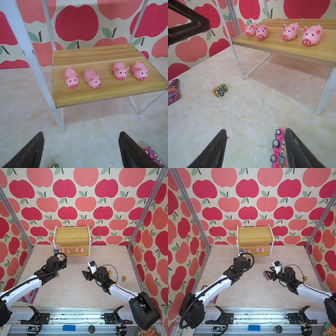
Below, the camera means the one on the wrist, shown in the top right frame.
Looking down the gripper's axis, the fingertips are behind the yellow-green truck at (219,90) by two hundred forty-four millimetres.
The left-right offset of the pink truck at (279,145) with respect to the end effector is fifty-two millimetres right.
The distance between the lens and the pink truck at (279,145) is two hundred one millimetres.
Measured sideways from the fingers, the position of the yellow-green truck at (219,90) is one hundred thirty-six millimetres left.
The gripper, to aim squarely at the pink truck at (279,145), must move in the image down.
